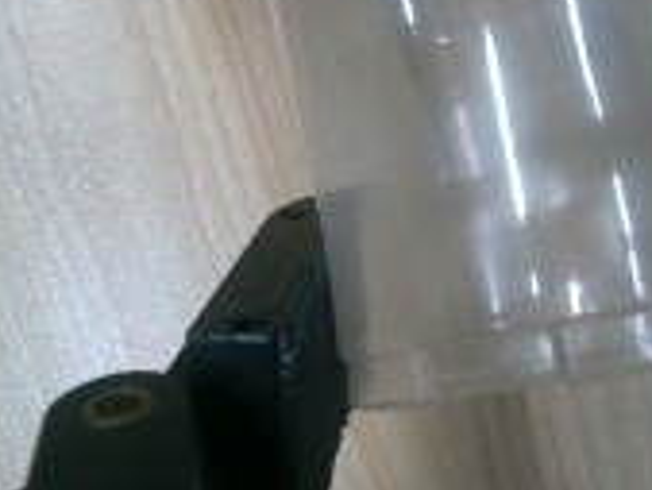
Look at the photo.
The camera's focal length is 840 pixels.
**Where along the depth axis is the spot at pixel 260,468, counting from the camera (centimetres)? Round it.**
about 7 centimetres

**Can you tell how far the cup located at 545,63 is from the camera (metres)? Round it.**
about 0.07 metres

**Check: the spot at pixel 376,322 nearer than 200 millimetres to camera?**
yes

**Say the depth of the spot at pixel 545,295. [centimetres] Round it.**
about 7 centimetres

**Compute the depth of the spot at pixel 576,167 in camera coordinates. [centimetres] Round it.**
about 7 centimetres

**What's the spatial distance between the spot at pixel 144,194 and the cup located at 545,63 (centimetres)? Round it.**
about 10 centimetres

